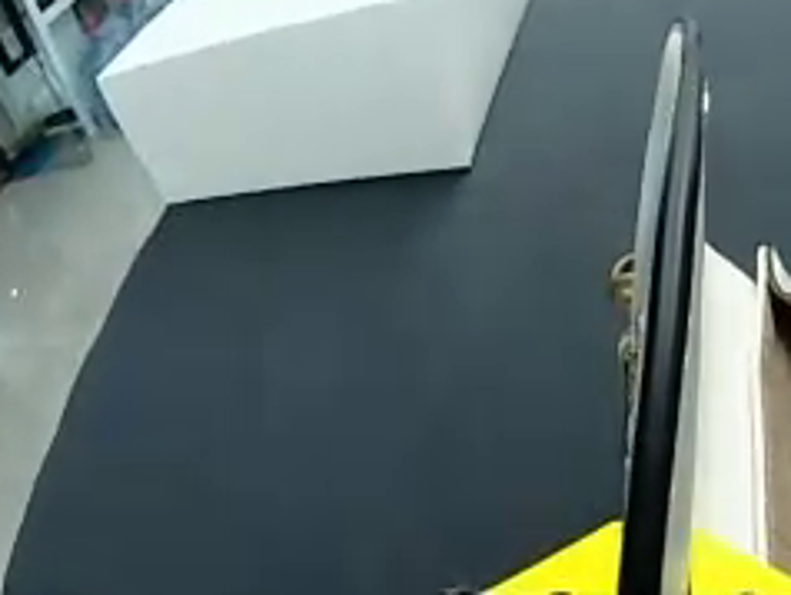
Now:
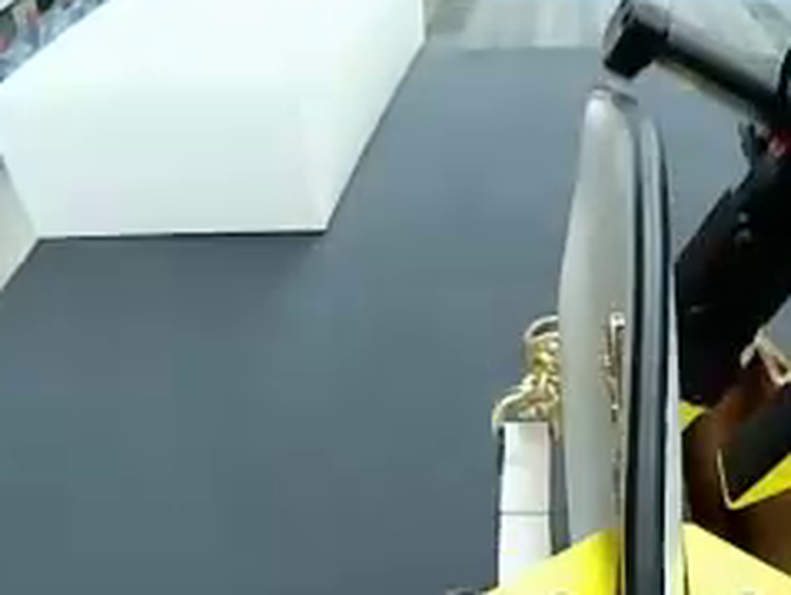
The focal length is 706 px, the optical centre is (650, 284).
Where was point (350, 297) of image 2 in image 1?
[498, 231]
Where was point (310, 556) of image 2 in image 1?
[478, 493]
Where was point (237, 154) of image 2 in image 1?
[367, 99]
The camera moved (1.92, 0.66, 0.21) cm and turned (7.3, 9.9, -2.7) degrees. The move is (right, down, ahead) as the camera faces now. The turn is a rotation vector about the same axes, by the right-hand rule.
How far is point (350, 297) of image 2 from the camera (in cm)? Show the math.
Same point in image 1: (498, 231)
Lens distortion: too large to triangulate
Depth by eye ~ 44.0 cm
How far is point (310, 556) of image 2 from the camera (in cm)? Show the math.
Same point in image 1: (478, 493)
Lens distortion: too large to triangulate
Depth by eye ~ 29.8 cm
